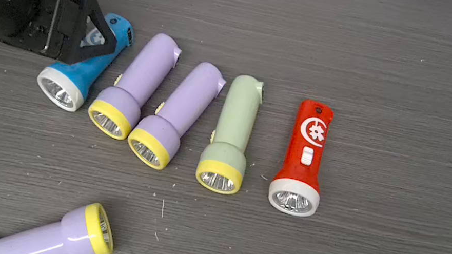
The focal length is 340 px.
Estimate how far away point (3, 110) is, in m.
0.37
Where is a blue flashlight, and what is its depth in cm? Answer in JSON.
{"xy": [62, 80], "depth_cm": 33.5}
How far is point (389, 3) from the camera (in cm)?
48.0
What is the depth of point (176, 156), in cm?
36.2
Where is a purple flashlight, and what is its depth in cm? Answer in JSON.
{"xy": [155, 138], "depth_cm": 32.0}
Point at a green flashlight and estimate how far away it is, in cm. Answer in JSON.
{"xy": [220, 172], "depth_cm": 31.4}
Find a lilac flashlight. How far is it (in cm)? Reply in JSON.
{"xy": [114, 112], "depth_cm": 33.1}
